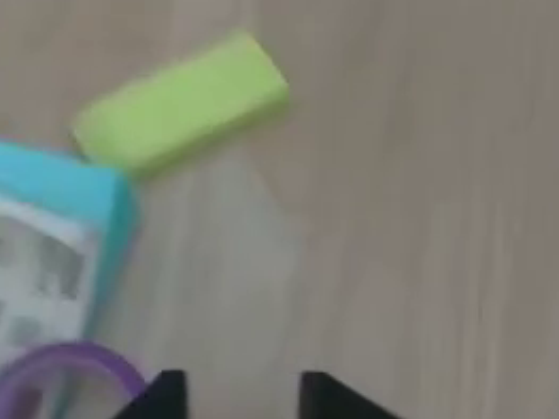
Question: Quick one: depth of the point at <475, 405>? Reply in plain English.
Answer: It's roughly 148 millimeters from the lens.

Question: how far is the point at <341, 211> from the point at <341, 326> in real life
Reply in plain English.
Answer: Roughly 27 millimeters in a straight line.

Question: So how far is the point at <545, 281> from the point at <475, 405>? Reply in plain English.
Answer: My estimate is 33 millimeters.

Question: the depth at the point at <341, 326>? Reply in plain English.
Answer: Estimated at 151 millimeters.

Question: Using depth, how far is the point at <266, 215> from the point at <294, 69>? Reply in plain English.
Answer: 41 millimeters

